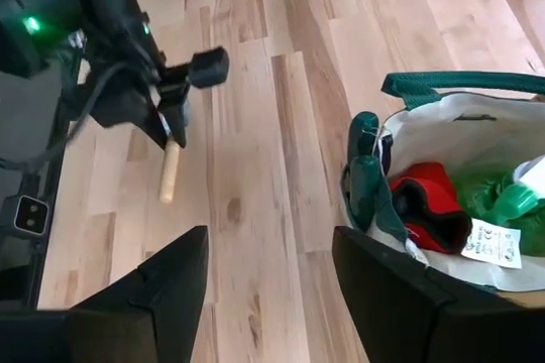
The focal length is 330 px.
side offset the green spray bottle seen at (522,195) (m; use signs: + is right)	+0.139
camera depth of the green spray bottle seen at (522,195) (m)	0.175
